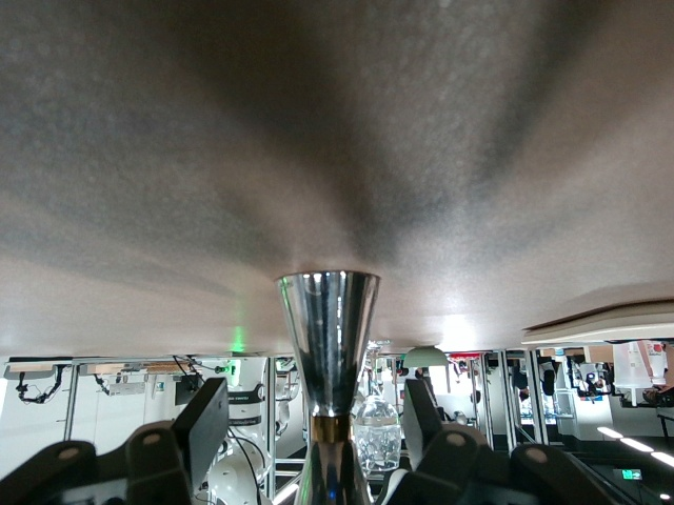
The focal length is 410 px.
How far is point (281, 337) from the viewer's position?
491mm

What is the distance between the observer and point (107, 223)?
3.47 inches

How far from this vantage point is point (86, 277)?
0.14m

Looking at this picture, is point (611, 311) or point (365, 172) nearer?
point (365, 172)

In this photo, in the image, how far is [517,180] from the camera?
2.82 inches

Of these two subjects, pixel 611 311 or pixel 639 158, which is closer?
pixel 639 158

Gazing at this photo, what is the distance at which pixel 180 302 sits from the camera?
0.20 m

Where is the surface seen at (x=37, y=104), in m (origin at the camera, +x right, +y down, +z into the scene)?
(-0.036, -0.018, 0.049)

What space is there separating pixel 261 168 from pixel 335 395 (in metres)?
0.10

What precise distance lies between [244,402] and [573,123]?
1291mm

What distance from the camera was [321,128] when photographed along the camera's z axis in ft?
0.18

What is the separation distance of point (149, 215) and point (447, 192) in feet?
0.20

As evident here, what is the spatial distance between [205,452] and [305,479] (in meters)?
0.04

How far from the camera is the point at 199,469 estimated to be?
126 mm

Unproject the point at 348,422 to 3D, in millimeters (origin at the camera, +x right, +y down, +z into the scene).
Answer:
(3, 60, 146)

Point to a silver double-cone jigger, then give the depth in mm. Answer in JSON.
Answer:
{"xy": [328, 337], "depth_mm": 146}

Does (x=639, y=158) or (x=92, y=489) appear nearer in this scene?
(x=639, y=158)

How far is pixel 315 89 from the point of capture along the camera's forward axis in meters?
0.05
